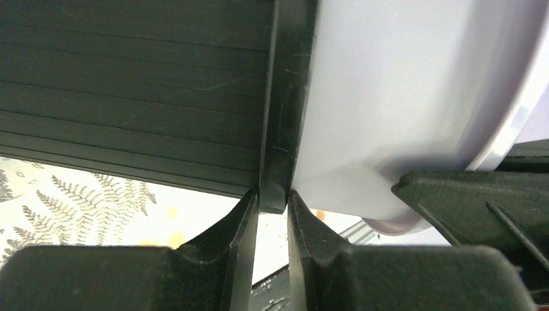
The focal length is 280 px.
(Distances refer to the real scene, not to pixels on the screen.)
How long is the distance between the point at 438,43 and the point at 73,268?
112mm

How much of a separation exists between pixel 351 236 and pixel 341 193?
2.228 ft

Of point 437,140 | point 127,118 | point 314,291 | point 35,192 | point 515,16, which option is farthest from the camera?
point 35,192

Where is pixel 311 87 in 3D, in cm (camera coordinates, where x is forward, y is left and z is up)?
(10.8, -1.4, 2.8)

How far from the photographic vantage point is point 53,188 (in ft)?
0.97

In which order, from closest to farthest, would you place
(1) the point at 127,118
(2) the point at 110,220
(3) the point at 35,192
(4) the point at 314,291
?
(4) the point at 314,291
(1) the point at 127,118
(3) the point at 35,192
(2) the point at 110,220

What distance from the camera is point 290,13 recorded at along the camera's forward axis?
89 mm

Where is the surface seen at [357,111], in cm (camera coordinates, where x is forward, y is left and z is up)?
(11.0, -3.2, 1.9)

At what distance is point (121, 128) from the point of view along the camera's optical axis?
13.6 cm

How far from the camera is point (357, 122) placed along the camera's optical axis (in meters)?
0.11

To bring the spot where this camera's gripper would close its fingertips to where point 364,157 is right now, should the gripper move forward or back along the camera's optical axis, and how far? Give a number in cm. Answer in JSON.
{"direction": "back", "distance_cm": 2.9}

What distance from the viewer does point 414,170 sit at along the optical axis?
0.380ft

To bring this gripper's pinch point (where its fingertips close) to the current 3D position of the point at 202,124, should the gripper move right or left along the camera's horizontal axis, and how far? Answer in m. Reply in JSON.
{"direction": "left", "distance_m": 0.031}

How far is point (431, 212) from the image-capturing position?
12.1 cm

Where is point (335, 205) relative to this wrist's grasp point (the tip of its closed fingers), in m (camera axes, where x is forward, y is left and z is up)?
(-0.006, -0.033, -0.006)

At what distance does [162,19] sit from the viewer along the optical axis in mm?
106

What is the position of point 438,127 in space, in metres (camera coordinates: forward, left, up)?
(0.109, -0.064, 0.012)

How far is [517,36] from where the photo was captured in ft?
0.29

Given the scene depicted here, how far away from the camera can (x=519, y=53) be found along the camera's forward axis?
0.291 feet

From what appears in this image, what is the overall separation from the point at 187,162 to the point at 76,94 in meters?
0.06

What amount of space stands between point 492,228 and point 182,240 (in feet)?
1.21

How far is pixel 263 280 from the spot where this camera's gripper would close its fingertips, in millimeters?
407

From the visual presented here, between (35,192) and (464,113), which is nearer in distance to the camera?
(464,113)

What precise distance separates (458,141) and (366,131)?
3.7 centimetres

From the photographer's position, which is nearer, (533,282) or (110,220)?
(533,282)

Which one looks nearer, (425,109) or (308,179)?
(425,109)

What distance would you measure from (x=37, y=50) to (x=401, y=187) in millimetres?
172
